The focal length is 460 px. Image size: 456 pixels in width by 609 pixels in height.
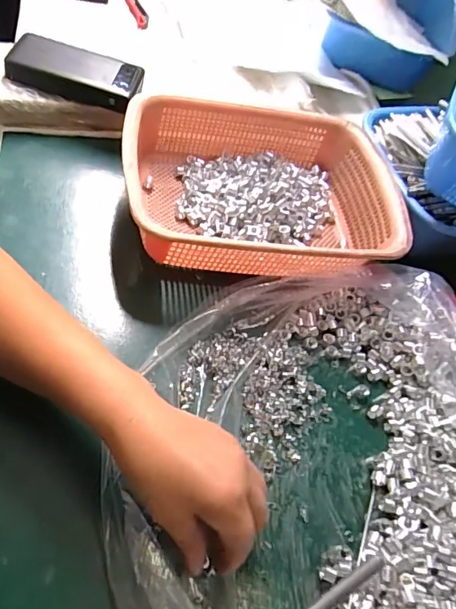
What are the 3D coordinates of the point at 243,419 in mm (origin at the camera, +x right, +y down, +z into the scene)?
(9, 104, 417)

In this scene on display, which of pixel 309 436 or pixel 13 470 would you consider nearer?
pixel 13 470

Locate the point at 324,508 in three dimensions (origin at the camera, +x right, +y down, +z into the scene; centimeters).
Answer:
(7.7, 17.2, 40.3)

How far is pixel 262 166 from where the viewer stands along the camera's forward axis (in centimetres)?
57.2

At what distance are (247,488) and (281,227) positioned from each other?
31.9 cm

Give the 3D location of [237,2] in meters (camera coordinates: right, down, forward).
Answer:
(0.006, -0.548, 0.872)

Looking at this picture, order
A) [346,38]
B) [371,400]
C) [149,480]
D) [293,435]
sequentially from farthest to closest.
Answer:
[346,38] → [371,400] → [293,435] → [149,480]

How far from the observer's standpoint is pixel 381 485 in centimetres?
42.6

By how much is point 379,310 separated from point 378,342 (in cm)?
3.6

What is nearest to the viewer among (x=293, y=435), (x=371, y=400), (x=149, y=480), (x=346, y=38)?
(x=149, y=480)

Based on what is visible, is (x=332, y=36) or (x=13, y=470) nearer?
(x=13, y=470)

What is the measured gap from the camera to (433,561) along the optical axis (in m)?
0.387

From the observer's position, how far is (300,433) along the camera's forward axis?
17.02 inches

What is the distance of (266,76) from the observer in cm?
65.2

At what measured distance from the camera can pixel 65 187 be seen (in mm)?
503

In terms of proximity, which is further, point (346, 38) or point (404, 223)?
point (346, 38)

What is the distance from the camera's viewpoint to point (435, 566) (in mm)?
386

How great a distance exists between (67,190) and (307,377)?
1.079 feet

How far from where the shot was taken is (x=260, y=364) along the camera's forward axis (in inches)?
17.67

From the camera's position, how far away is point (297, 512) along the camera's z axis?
15.47 inches

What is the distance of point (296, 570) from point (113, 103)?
504 millimetres

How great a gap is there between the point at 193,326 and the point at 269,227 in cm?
16.0

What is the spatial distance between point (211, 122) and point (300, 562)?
0.460 m
